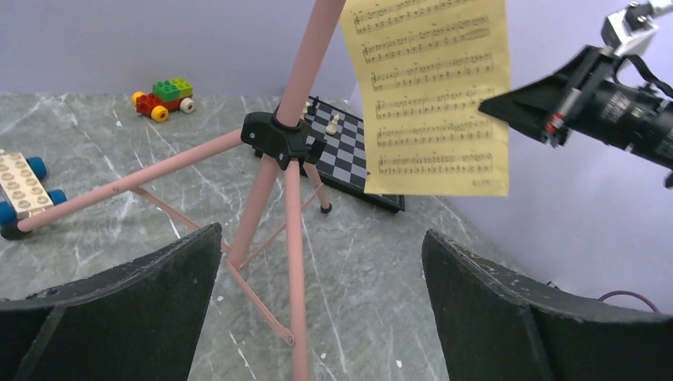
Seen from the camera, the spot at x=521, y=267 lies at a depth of 0.742 metres.
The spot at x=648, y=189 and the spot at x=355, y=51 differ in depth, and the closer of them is the spot at x=355, y=51.
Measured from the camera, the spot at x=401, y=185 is 0.459 metres away.
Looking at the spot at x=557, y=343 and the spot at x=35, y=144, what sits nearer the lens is the spot at x=557, y=343.
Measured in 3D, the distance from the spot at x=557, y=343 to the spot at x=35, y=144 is 0.617 metres.
